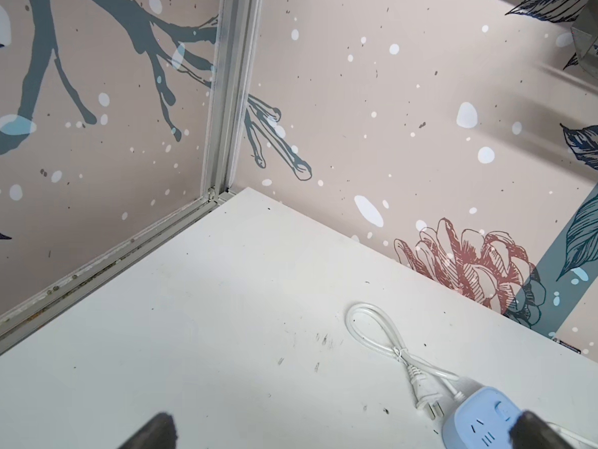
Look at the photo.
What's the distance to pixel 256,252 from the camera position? 49.3 centimetres
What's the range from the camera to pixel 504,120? 44.6 centimetres
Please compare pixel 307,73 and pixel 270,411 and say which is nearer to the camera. pixel 270,411
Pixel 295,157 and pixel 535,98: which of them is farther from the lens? pixel 295,157
